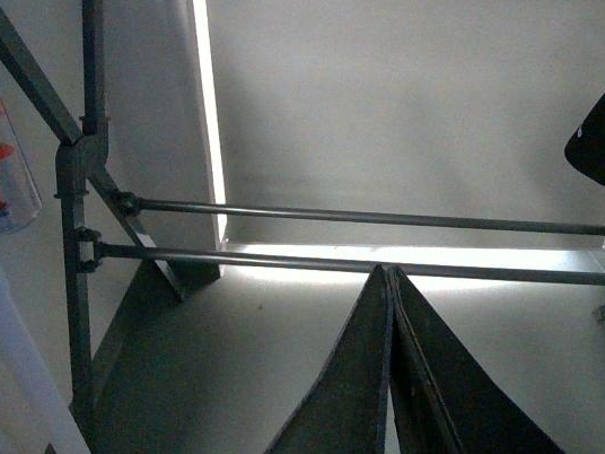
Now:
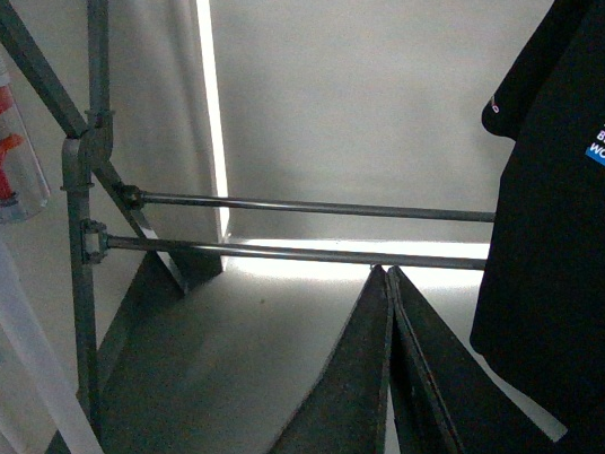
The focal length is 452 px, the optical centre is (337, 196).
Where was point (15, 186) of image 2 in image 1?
[5, 197]
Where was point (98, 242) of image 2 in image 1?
[93, 250]
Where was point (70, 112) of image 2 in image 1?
[64, 119]
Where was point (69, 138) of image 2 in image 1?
[63, 145]
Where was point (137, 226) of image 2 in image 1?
[133, 234]
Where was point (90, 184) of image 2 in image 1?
[85, 192]
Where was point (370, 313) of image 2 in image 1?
on the gripper
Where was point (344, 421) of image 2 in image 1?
on the gripper
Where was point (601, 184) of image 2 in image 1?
moved
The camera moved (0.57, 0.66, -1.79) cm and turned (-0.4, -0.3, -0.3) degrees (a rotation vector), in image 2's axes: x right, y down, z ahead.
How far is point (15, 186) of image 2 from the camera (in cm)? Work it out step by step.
Match in image 1: (5, 197)
Lens distortion: small
With the camera's turn undone = (5, 197) rotated by (0.4, 0.3, 0.3) degrees = (9, 192)
Disparity in x = 9 - 15 = -6 px, too small to triangulate
Depth ≈ 52.5 cm
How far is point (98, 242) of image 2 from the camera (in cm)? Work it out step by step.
Match in image 1: (93, 250)
Lens distortion: small
With the camera's turn undone = (93, 250) rotated by (0.4, 0.3, 0.3) degrees = (96, 245)
Disparity in y = 245 - 242 = 3 px, too small to triangulate
Depth ≈ 100.4 cm
